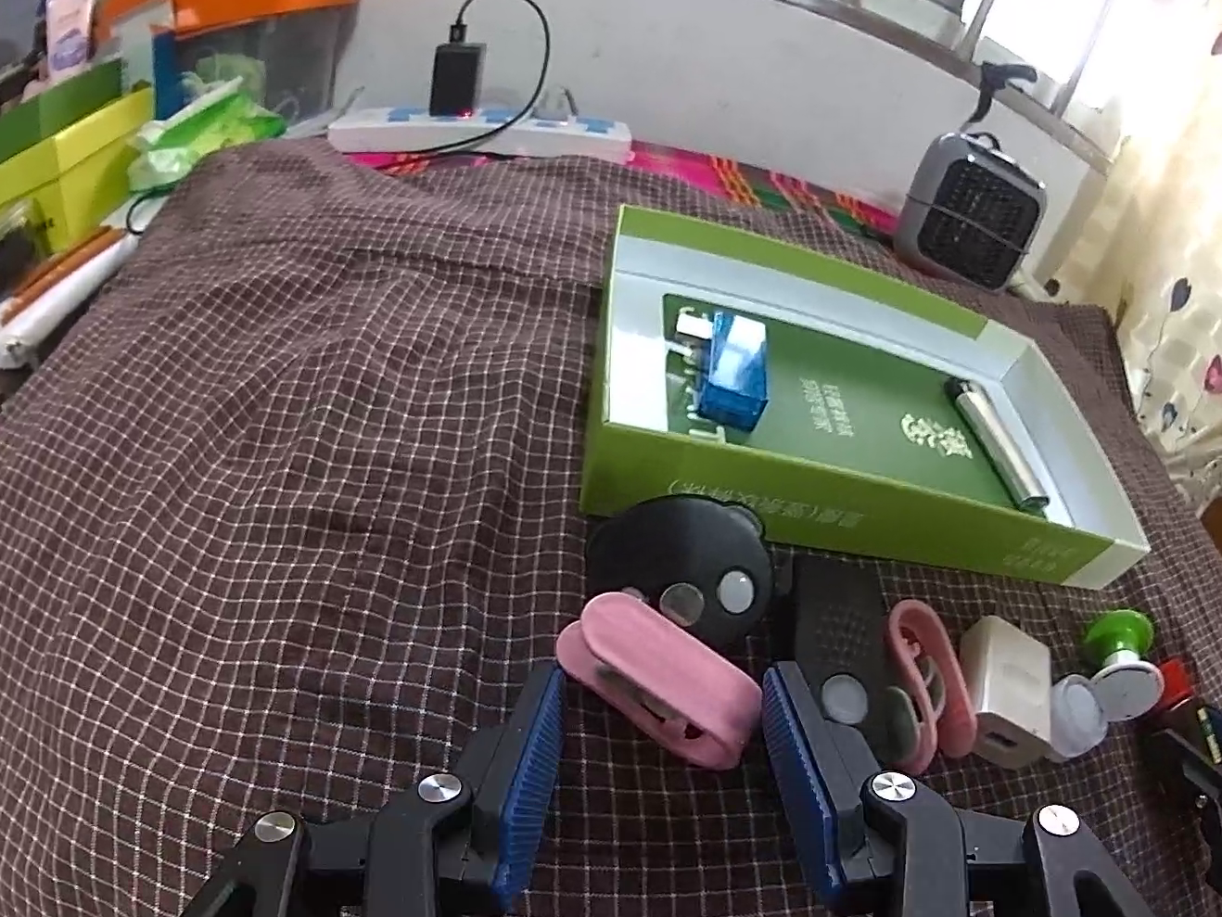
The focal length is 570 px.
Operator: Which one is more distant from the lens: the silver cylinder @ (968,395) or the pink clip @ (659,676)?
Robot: silver cylinder
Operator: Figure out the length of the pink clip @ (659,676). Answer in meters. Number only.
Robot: 0.045
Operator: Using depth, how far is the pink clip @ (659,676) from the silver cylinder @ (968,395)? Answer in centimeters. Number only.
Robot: 22.1
